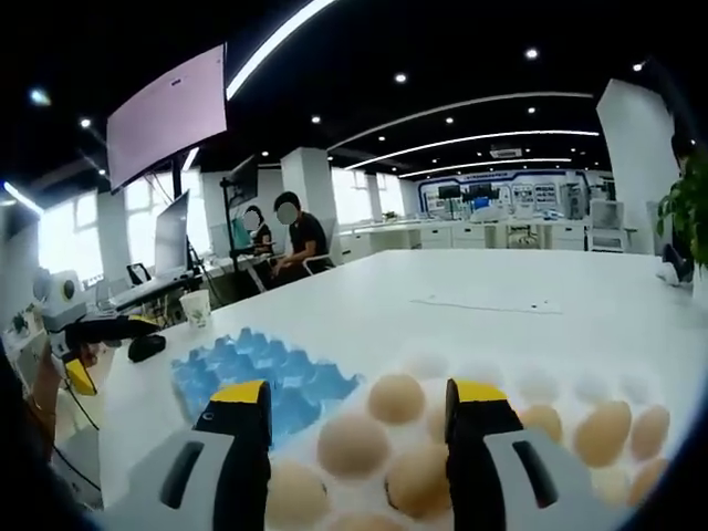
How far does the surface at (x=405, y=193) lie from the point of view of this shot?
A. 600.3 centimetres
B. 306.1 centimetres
A
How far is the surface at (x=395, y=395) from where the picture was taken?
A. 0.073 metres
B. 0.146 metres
B
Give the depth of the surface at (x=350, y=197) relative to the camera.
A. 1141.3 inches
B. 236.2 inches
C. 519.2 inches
B
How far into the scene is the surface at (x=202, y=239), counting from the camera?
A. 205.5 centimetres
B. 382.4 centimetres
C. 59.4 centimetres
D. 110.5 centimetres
B
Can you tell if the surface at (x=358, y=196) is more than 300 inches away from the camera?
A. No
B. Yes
A
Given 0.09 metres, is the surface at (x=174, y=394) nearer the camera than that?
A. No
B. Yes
A
